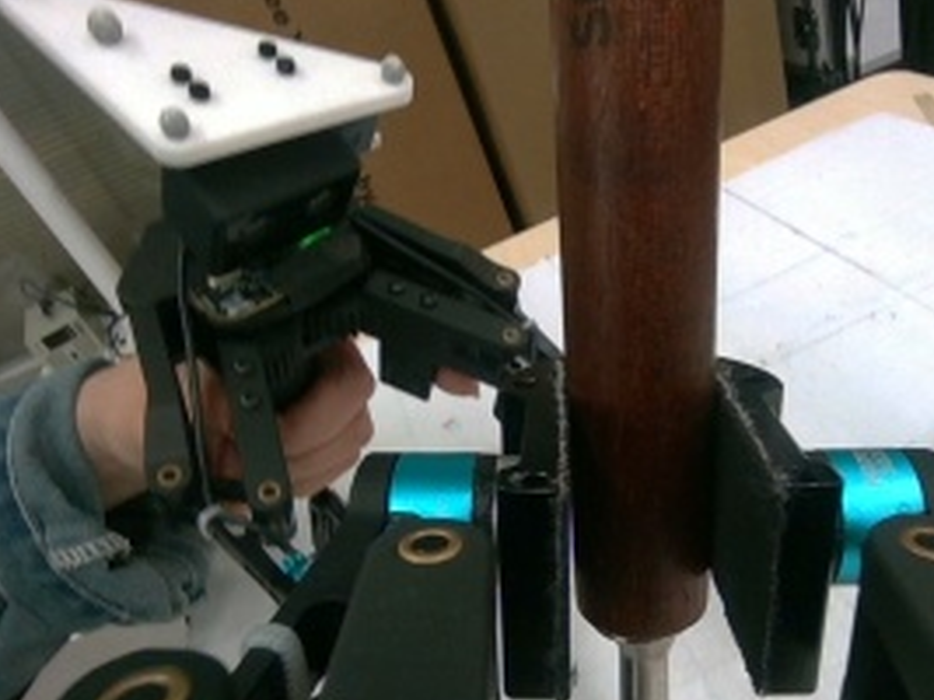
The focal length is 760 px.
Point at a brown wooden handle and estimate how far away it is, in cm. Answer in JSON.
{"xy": [634, 22], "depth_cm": 7.3}
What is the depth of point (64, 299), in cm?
230.3
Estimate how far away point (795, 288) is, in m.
0.403
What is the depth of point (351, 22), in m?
1.672
